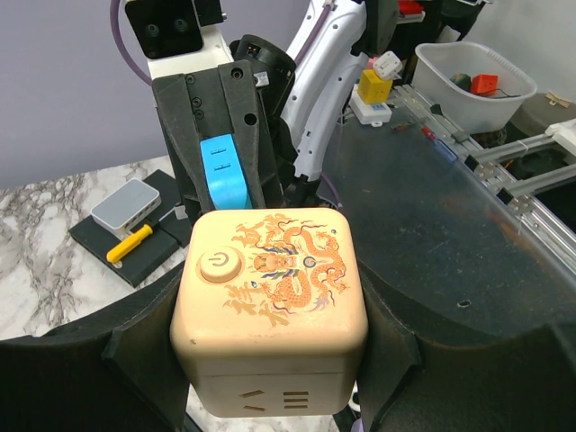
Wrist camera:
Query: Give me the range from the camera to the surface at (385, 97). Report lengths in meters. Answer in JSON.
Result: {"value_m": 0.885}
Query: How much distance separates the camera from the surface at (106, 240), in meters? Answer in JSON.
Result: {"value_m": 0.592}
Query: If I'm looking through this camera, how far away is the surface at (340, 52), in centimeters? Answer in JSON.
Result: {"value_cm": 41.0}
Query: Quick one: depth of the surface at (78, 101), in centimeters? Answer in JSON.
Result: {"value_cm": 64.2}
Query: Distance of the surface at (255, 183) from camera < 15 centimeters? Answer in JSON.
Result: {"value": false}
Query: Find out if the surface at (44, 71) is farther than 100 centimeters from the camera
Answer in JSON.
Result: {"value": false}
